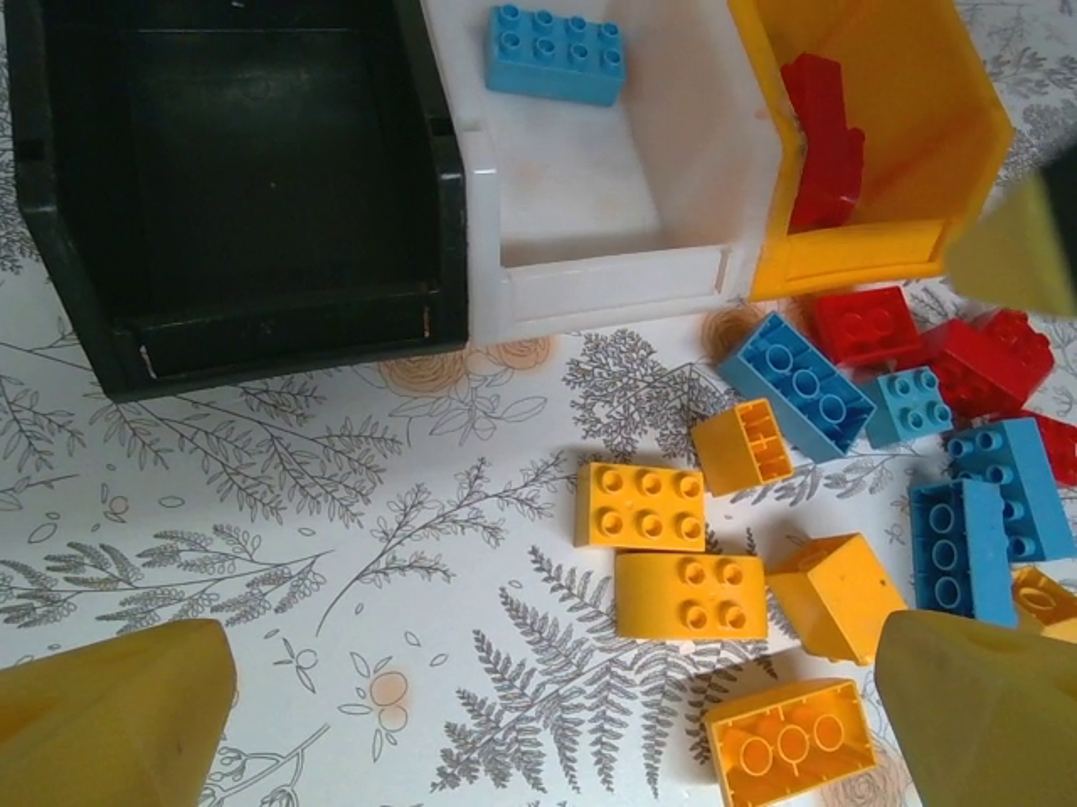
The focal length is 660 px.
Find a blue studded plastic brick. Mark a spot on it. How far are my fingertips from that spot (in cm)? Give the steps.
Where the fingertips would meet: at (556, 644), depth: about 9.4 cm
Blue studded plastic brick: at (544, 54), depth: about 29.6 cm
Forward = object depth - fingertip depth = 29.6 - 9.4 = 20.2 cm
Right of the fingertips: about -0.2 cm
Down from the fingertips: about -19.3 cm
Straight-line distance = sqrt(forward^2 + right^2 + down^2) = sqrt(20.2^2 + (-0.2)^2 + (-19.3)^2) = 27.9 cm
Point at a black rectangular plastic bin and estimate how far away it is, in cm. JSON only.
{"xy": [241, 168], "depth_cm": 26.7}
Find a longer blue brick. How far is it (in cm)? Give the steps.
Pixel: (1003, 453)
Edges: (988, 425), (1032, 561)
Size in pixels = sqrt((1032 - 988)^2 + (561 - 425)^2) = 143 px
Actual size: about 6.2 cm
Distance = focal length * actual size / size in pixels = 660 * 6.2 / 143 = 28.6 cm
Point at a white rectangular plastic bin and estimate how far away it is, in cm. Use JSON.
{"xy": [623, 214], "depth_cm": 30.8}
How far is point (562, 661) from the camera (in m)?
0.25
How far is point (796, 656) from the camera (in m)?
0.27
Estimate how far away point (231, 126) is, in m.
0.27
